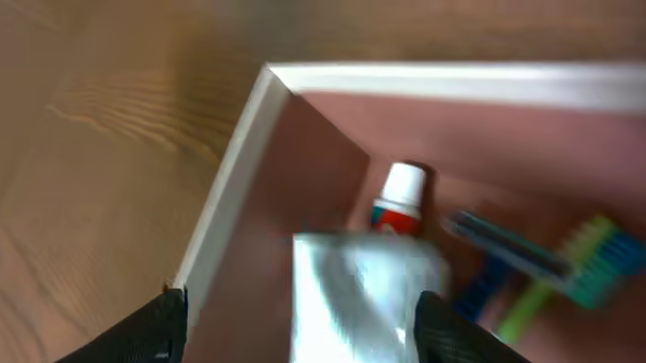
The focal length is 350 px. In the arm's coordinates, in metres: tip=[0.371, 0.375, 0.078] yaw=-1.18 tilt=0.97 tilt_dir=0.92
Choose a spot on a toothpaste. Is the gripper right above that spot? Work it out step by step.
Toothpaste: pixel (399, 199)
Going straight down, the gripper lands at: (378, 321)
Offset right in the picture ≈ 0.009 m
Offset up in the picture ≈ 0.051 m
Picture right, in the arm's axes = (cos(yaw), sin(yaw)) = (cos(-1.18), sin(-1.18)) = (0.381, -0.925)
Picture up, in the arm's axes = (-sin(yaw), cos(yaw)) = (0.925, 0.381)
Move = offset right × picture right + offset up × picture up = 0.009 × (0.381, -0.925) + 0.051 × (0.925, 0.381) = (0.051, 0.011) m
Target = tip + move = (0.371, 0.375) + (0.051, 0.011) = (0.422, 0.386) m
Length of the move = √(0.051² + 0.011²) = 0.052 m
Lined up (within 0.02 m)? 0.052 ≥ 0.02, so no
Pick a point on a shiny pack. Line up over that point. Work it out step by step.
Shiny pack: pixel (363, 295)
Going straight down, the gripper lands at: (378, 321)
Offset right in the picture ≈ -0.004 m
Offset up in the picture ≈ 0.009 m
Picture right, in the arm's axes = (cos(yaw), sin(yaw)) = (cos(-1.18), sin(-1.18)) = (0.381, -0.925)
Picture up, in the arm's axes = (-sin(yaw), cos(yaw)) = (0.925, 0.381)
Move = offset right × picture right + offset up × picture up = -0.004 × (0.381, -0.925) + 0.009 × (0.925, 0.381) = (0.007, 0.007) m
Target = tip + move = (0.371, 0.375) + (0.007, 0.007) = (0.378, 0.382) m
Length of the move = √(0.007² + 0.007²) = 0.010 m
Lined up before the move (within 0.02 m)? 0.010 < 0.02, so yes
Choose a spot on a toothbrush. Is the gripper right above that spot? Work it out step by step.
Toothbrush: pixel (561, 258)
Going straight down, the gripper lands at: (378, 321)
Offset right in the picture ≈ 0.063 m
Offset up in the picture ≈ 0.023 m
Picture right, in the arm's axes = (cos(yaw), sin(yaw)) = (cos(-1.18), sin(-1.18)) = (0.381, -0.925)
Picture up, in the arm's axes = (-sin(yaw), cos(yaw)) = (0.925, 0.381)
Move = offset right × picture right + offset up × picture up = 0.063 × (0.381, -0.925) + 0.023 × (0.925, 0.381) = (0.045, -0.050) m
Target = tip + move = (0.371, 0.375) + (0.045, -0.050) = (0.416, 0.325) m
Length of the move = √(0.045² + (-0.050)²) = 0.067 m
Lined up (within 0.02 m)? 0.067 ≥ 0.02, so no
